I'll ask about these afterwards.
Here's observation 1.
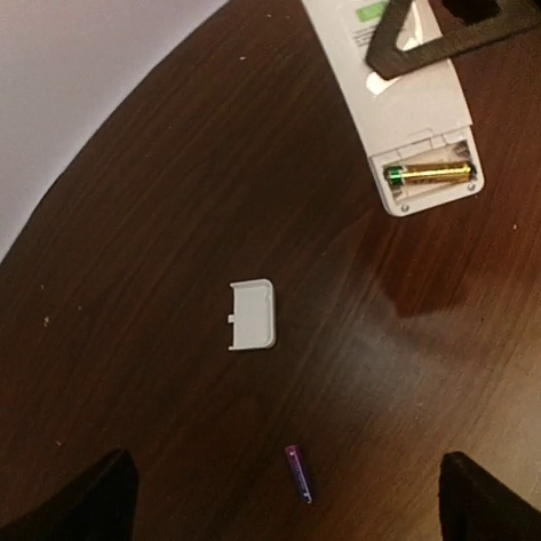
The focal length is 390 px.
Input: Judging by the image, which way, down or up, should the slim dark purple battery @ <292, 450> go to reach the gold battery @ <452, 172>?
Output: Up
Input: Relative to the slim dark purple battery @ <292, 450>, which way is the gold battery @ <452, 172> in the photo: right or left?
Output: Right
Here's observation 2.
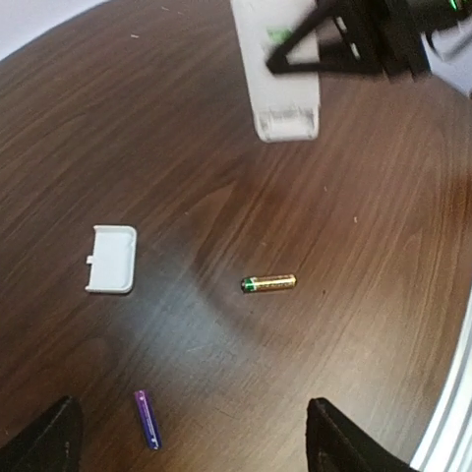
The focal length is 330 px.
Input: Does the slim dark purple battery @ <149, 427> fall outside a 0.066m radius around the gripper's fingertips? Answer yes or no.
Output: Yes
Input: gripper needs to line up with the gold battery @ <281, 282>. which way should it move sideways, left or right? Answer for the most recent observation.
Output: Right
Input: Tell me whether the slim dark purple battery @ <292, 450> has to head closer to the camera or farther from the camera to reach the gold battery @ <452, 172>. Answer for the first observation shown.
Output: Closer
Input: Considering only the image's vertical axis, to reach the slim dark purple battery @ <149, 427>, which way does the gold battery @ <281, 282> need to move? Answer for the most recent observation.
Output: Down
